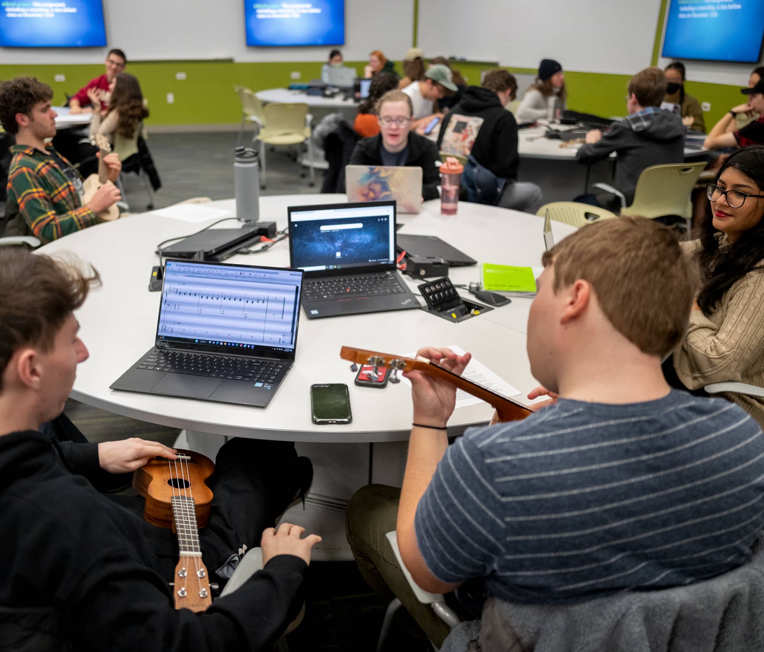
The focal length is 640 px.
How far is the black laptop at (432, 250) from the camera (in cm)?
256.4
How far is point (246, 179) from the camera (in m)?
2.887
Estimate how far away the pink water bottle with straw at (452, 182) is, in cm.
310.7
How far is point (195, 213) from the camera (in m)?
3.083
